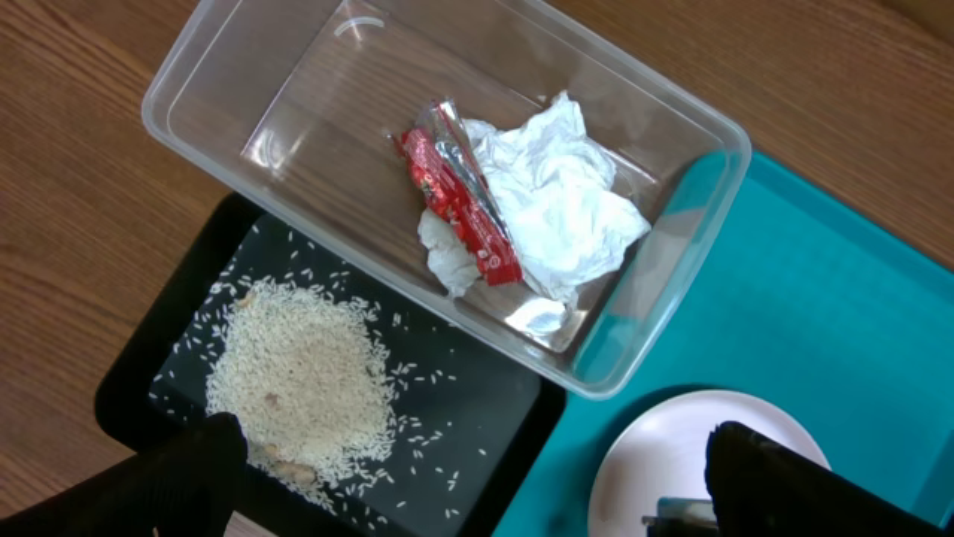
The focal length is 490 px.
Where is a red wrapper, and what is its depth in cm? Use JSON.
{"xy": [449, 179], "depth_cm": 32.4}
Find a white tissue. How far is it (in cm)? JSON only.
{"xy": [574, 224], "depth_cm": 34.8}
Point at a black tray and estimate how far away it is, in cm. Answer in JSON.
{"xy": [501, 404], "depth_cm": 36.3}
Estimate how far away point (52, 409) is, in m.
0.346
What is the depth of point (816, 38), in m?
0.402
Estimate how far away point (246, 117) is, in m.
0.345
